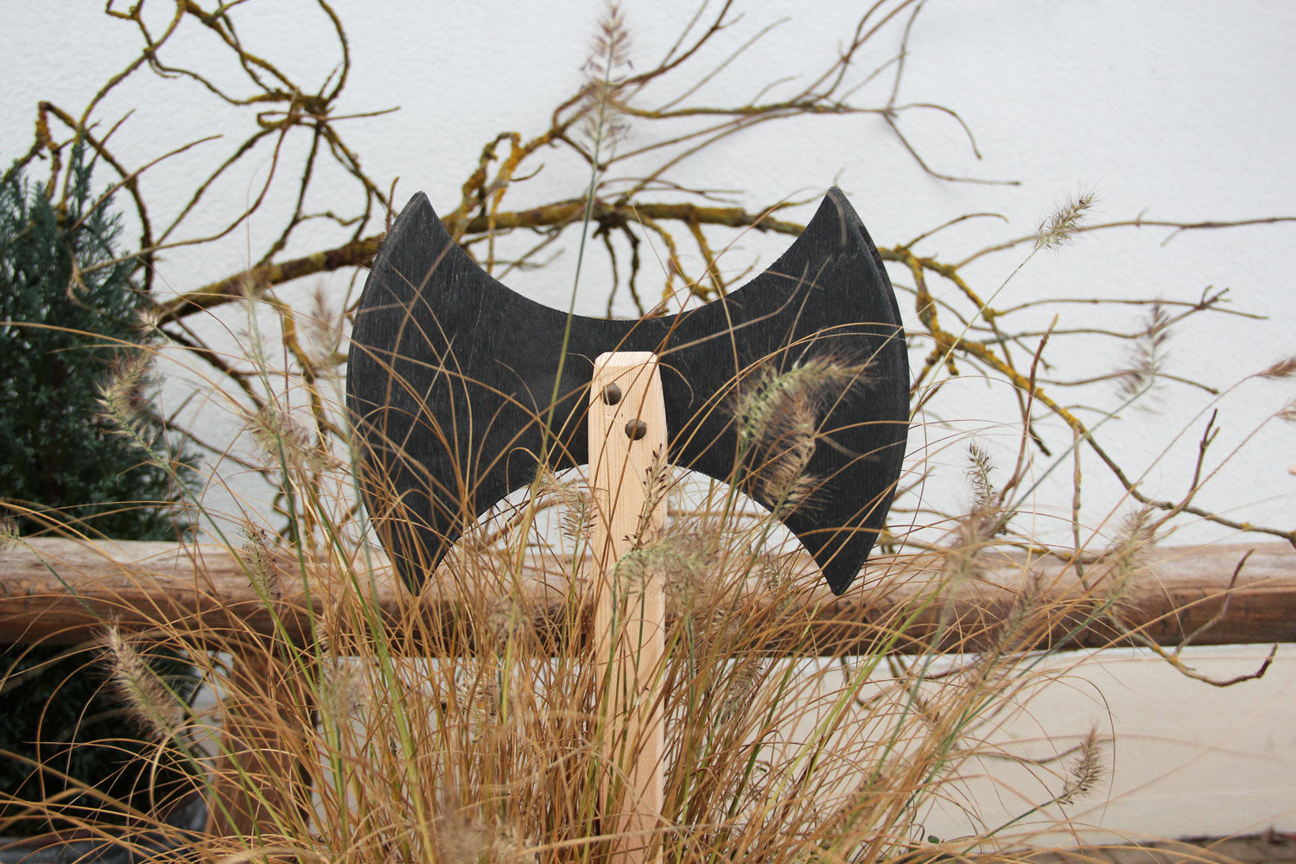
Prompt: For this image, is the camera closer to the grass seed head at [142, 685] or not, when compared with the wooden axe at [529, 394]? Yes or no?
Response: yes

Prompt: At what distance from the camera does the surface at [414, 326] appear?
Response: 90.8 cm

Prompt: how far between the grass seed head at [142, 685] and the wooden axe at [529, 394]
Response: 35.3 cm

